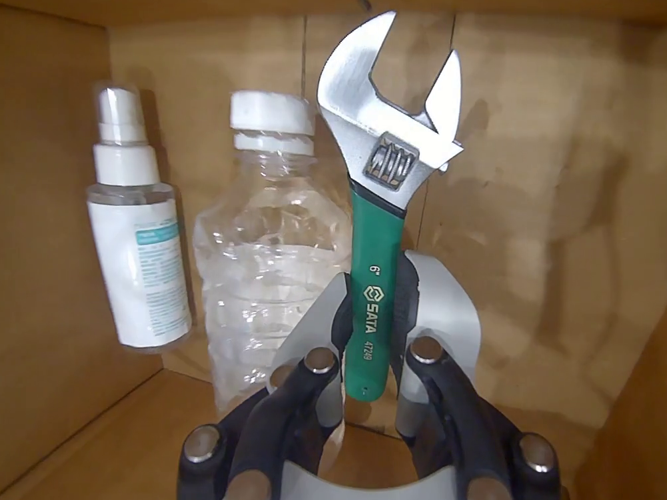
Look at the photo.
1. Which of the white cap @ (283, 118) or the small white-capped spray bottle @ (132, 209) survives longer if the picture is cropped downward from its top?
the small white-capped spray bottle
2. Which side of the white cap @ (283, 118) is the inner side, facing the small white-capped spray bottle @ (132, 209), in the image, left or right?
left
3. Is this statement true or false: the white cap @ (283, 118) is larger than the small white-capped spray bottle @ (132, 209) in real life?
false
4. Suppose I rotate this shot 90° counterclockwise to make it portrait. Will the small white-capped spray bottle @ (132, 209) sit higher or lower in the frame than the white cap @ (283, 118)?
lower
